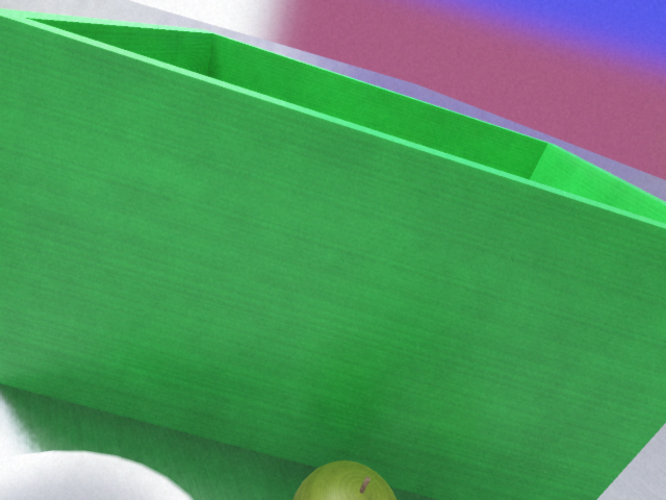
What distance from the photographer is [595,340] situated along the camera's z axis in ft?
0.764

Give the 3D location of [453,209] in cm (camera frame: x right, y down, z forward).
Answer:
(5.8, -1.9, 20.7)

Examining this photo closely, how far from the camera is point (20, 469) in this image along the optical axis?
22.0 cm

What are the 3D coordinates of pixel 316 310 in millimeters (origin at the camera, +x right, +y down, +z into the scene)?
(-9, 34, 237)

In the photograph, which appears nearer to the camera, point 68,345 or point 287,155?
point 287,155

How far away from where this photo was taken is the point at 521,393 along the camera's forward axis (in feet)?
0.827

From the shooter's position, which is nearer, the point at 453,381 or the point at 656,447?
the point at 453,381

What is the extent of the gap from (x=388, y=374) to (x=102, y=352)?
0.173 m

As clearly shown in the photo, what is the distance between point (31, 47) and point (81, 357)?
0.173m

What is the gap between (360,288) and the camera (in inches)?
9.01

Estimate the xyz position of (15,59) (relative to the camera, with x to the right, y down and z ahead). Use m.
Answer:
(-0.141, -0.084, 0.191)

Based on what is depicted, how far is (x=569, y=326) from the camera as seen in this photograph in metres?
0.230

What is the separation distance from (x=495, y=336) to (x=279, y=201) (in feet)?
0.454

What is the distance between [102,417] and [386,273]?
8.17 inches

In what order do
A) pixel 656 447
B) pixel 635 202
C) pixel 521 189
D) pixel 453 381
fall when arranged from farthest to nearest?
pixel 656 447, pixel 635 202, pixel 453 381, pixel 521 189

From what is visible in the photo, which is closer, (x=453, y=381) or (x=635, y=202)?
(x=453, y=381)

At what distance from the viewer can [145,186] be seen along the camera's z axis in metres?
0.213

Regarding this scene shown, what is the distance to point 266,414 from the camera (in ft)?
0.895

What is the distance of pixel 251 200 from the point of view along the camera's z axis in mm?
212

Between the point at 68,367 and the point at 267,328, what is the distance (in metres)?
0.132

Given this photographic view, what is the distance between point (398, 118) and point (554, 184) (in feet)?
0.567

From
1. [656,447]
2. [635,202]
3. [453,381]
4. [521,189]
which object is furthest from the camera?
[656,447]

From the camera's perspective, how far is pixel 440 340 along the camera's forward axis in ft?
0.787
